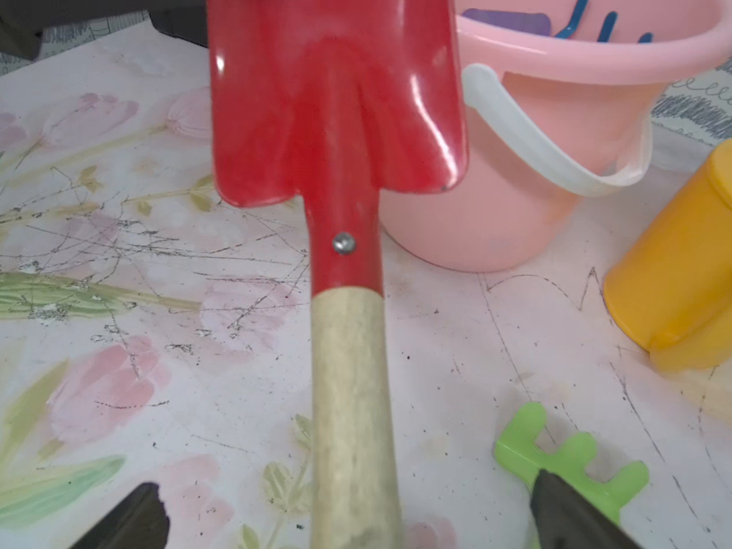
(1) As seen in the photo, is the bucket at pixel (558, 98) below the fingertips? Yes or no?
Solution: No
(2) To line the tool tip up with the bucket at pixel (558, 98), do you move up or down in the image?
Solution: Up
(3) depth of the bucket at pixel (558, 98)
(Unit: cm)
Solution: 18.5 centimetres
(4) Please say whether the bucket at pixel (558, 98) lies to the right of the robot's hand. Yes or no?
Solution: Yes
